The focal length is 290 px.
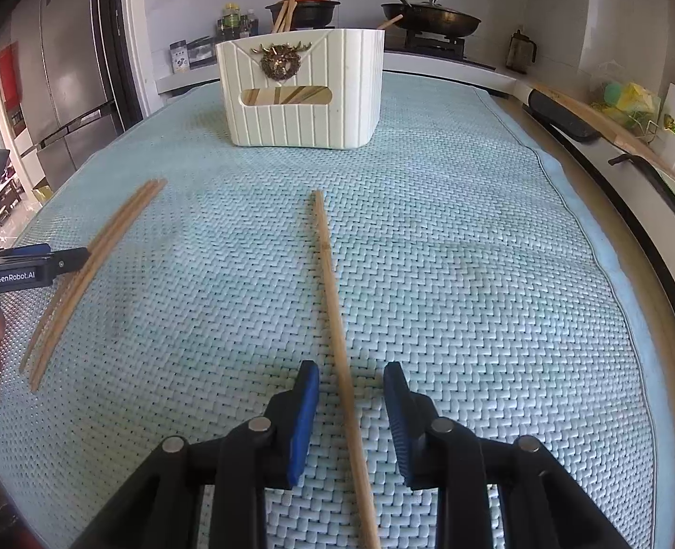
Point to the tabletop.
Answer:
(647,267)

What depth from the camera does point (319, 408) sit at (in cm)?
11.7

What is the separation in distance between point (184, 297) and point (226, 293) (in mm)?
28

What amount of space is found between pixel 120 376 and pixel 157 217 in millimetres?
145

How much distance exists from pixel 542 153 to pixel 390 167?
236 millimetres

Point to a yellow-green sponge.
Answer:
[633, 98]

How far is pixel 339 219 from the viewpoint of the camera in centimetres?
20.1

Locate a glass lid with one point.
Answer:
[429,18]

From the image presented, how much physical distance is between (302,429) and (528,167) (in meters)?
0.349

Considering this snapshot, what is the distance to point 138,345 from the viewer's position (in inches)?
5.31

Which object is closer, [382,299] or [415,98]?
[382,299]

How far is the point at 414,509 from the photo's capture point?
84mm

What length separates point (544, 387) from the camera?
0.373 ft

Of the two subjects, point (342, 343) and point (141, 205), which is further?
point (141, 205)

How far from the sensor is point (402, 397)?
90mm

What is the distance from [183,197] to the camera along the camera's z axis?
232 mm

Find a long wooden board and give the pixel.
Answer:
[605, 124]

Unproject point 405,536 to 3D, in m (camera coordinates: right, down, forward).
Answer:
(0.025, 0.101, 0.076)

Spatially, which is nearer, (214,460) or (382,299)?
(214,460)

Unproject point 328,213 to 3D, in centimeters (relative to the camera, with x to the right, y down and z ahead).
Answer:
(-0.7, -4.3, 20.6)

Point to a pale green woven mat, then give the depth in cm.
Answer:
(473, 295), 15.4 cm

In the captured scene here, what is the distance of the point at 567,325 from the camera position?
5.38 inches

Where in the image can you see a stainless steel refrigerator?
(65, 73)
